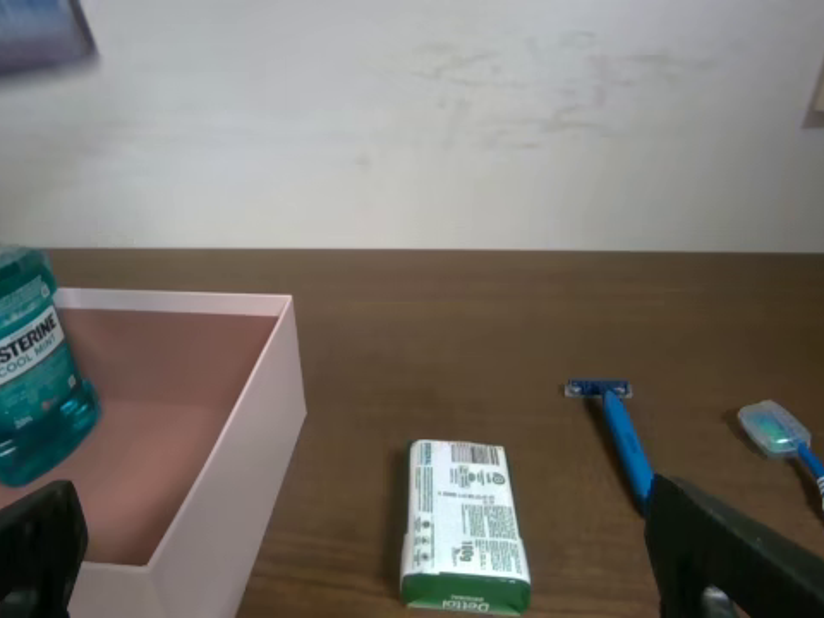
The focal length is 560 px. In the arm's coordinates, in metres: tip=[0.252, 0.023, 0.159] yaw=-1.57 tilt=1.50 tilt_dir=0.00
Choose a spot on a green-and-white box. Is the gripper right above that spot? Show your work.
Green-and-white box: pixel (464, 557)
Spot straight below the gripper: below the image
Gap right in the image ≈ 0.043 m
Gap up in the image ≈ 0.097 m
Image right, in the arm's axes = (cos(yaw), sin(yaw)) = (cos(-1.57), sin(-1.57)) = (0.001, -1.000)
Image up, in the arm's axes = (-sin(yaw), cos(yaw)) = (1.000, 0.001)
Move = gap right × image right + gap up × image up = 0.043 × (0.001, -1.000) + 0.097 × (1.000, 0.001) = (0.097, -0.043) m
New position = tip + move = (0.252, 0.023) + (0.097, -0.043) = (0.349, -0.020) m
Length of the move = √(0.097² + (-0.043)²) = 0.106 m
Lined up (within 0.02 m)? 0.106 ≥ 0.02, so no
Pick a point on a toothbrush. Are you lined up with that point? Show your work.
Toothbrush: pixel (776, 431)
Spot straight below the gripper: below the image
Gap right in the image ≈ 0.243 m
Gap up in the image ≈ 0.186 m
Image right, in the arm's axes = (cos(yaw), sin(yaw)) = (cos(-1.57), sin(-1.57)) = (0.001, -1.000)
Image up, in the arm's axes = (-sin(yaw), cos(yaw)) = (1.000, 0.001)
Move = gap right × image right + gap up × image up = 0.243 × (0.001, -1.000) + 0.186 × (1.000, 0.001) = (0.186, -0.243) m
New position = tip + move = (0.252, 0.023) + (0.186, -0.243) = (0.438, -0.220) m
Length of the move = √(0.186² + (-0.243)²) = 0.306 m
Lined up (within 0.02 m)? 0.306 ≥ 0.02, so no
